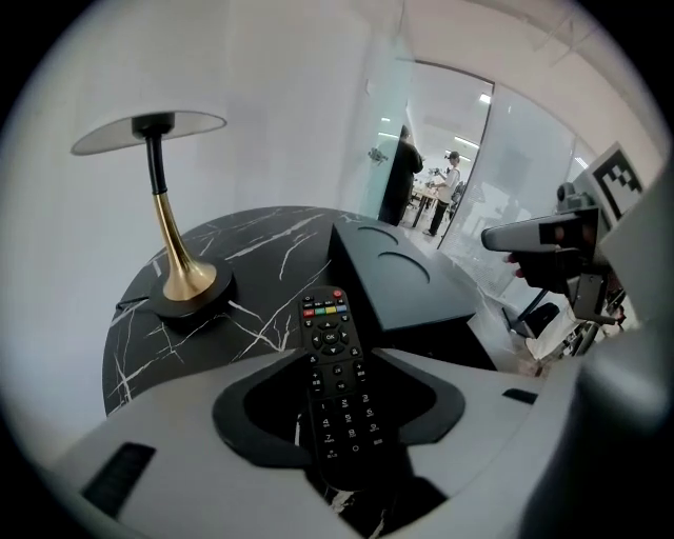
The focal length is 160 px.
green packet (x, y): no green packet in view
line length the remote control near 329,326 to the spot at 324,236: 0.321 metres
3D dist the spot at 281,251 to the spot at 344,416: 0.297 metres
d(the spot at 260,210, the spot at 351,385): 0.551 metres
